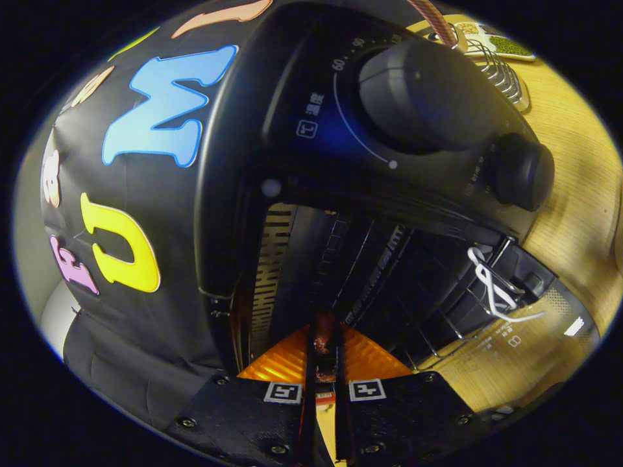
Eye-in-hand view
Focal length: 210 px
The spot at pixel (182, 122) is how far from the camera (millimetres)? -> Close to 306 mm.
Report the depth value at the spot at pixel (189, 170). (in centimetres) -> Depth: 35.6 cm.
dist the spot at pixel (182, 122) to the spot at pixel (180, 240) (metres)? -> Just about 0.301 m.
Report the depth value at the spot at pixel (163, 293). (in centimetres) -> I'd say 47.4 cm.
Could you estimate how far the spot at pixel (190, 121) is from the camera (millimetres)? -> Its depth is about 309 mm.
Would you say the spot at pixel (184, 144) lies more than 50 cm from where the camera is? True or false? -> False
